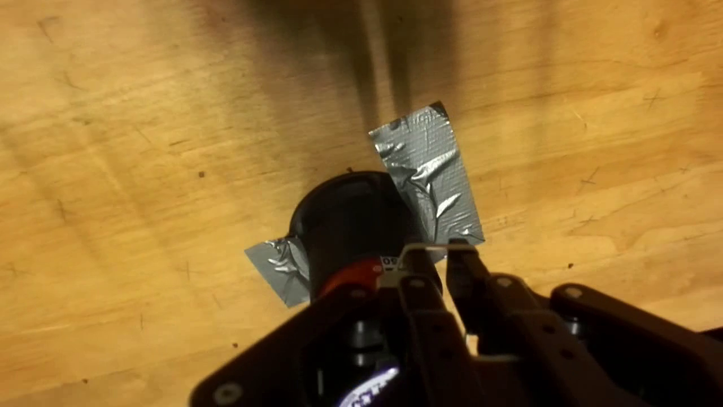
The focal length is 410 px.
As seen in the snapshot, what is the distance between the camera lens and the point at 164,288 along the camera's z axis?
1.028ft

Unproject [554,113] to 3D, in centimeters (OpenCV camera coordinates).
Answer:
(12.5, -6.0, 27.1)

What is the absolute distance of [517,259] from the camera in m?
0.35

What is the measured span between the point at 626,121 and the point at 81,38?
33.1cm

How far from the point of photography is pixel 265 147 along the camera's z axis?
0.847ft

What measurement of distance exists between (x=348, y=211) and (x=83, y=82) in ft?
0.53

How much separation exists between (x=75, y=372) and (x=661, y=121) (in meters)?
0.50

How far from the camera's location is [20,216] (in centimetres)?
26.3

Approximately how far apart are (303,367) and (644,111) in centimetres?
29.3

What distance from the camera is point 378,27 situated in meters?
0.23

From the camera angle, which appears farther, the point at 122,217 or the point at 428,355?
the point at 122,217

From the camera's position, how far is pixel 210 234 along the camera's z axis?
291 mm

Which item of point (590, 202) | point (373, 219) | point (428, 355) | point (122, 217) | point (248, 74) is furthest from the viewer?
point (590, 202)

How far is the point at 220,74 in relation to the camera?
0.23 metres

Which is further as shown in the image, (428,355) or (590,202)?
(590,202)

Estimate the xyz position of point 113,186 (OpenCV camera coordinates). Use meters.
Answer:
(-0.156, -0.012, 0.260)

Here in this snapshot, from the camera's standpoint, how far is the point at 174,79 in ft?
0.75

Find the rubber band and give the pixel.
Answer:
(434,246)
